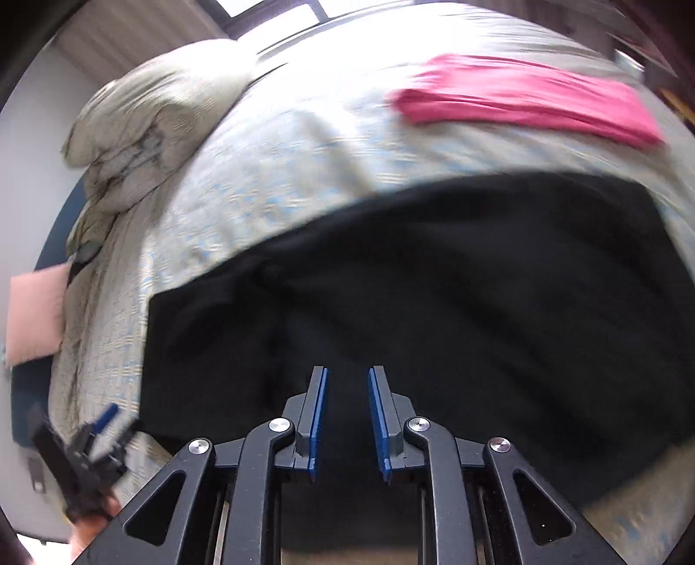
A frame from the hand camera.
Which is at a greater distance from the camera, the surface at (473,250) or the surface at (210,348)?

The surface at (210,348)

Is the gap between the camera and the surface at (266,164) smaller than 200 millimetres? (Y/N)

N

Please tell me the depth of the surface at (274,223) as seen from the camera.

Roughly 271 millimetres

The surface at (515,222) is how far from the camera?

Roughly 143 millimetres

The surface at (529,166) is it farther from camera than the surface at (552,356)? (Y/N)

Y

